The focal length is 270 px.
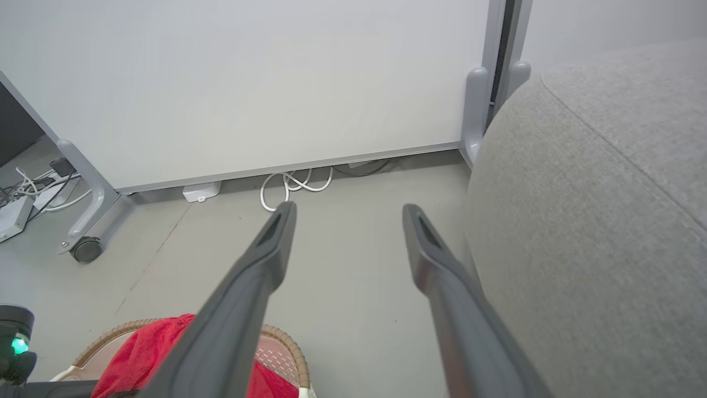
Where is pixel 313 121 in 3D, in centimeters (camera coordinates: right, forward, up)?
(-8.4, 59.7, 16.8)

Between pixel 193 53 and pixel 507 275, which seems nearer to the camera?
pixel 507 275

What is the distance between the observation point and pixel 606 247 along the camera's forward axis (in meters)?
0.145

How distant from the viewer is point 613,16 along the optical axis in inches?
17.54

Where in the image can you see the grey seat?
(596,221)

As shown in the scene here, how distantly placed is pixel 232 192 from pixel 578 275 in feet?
2.531

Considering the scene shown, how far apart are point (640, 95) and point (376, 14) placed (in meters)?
0.406

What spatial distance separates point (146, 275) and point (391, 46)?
0.703 metres

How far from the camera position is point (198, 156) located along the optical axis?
65.9 cm

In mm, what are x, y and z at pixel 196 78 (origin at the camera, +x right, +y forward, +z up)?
(-309, 532, 239)

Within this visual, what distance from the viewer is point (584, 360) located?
149mm

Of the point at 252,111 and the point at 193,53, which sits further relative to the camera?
the point at 252,111

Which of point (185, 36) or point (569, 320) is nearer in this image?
point (569, 320)

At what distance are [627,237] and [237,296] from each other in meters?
0.188

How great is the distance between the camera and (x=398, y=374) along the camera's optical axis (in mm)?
381

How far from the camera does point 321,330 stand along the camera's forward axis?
44.5 cm

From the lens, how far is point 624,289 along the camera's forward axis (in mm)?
130

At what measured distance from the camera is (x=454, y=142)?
63.3 centimetres
